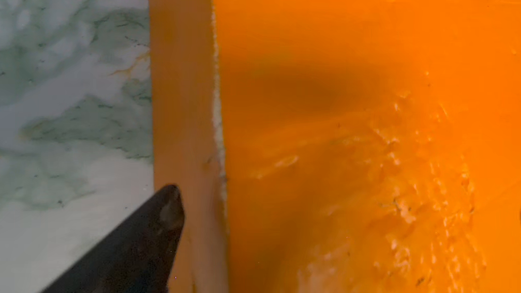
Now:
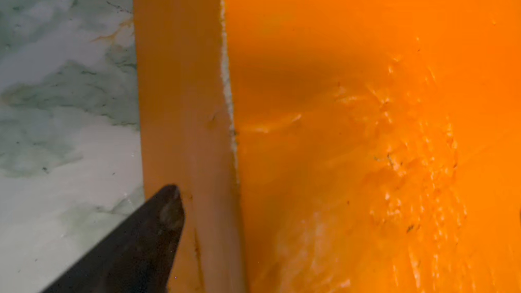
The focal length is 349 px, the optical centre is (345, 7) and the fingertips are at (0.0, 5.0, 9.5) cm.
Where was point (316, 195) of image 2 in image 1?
[313, 246]
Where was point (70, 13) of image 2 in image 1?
[90, 48]
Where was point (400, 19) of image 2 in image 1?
[409, 54]
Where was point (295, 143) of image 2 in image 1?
[290, 189]
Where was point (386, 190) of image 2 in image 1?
[392, 238]
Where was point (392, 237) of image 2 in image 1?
[400, 292]
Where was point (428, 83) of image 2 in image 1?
[439, 120]
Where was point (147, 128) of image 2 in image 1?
[158, 161]
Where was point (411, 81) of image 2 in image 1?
[420, 118]
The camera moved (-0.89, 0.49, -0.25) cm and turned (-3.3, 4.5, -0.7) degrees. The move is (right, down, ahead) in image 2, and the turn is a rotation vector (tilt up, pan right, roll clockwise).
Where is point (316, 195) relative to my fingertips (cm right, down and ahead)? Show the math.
Same point in image 1: (313, 246)
Lens distortion: small
With the camera's turn undone = (313, 246) rotated by (3.3, -4.5, 0.7) degrees = (284, 219)
Shift in x = 284 - 316 = -32 px
Pixels from centre = 284 - 345 = -61 px
Depth = (focal length × move right - pixels from centre × move ahead) / shift = (349 × (-0.89) - (-61) × (-0.25)) / (-32) = (-310.61 - 15.25) / (-32) = -325.86 / (-32) = 10.2 cm
Right of the camera ≈ -0.9 cm
Down from the camera ≈ 5.2 cm
From the fingertips = (right, down, depth) - fingertips = (-0.9, 5.2, 10.2) - (0.0, 5.0, 9.5) = (-0.9, 0.2, 0.7) cm
Would the fingertips close on that exact spot? maybe
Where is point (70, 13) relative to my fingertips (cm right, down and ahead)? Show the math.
Same point in image 1: (90, 48)
Lens distortion: small
With the camera's turn undone = (90, 48) rotated by (3.3, -4.5, 0.7) degrees = (46, 26)
Shift in x = 46 - 70 = -24 px
Pixels from centre = 46 - 345 = -299 px
Depth = (focal length × move right - pixels from centre × move ahead) / shift = (349 × (-0.89) - (-299) × (-0.25)) / (-24) = (-310.61 - 74.75) / (-24) = -385.36 / (-24) = 16.1 cm
Right of the camera = (x - centre x) × depth / focal length = (70 - 345) × 16.1 / 349 = -12.7 cm
Down from the camera = (y - centre y) × depth / focal length = (13 - 7) × 16.1 / 349 = 0.3 cm
From the fingertips = (right, down, depth) - fingertips = (-12.7, 0.3, 16.1) - (0.0, 5.0, 9.5) = (-12.7, -4.7, 6.6) cm
Would the fingertips close on that exact spot? no
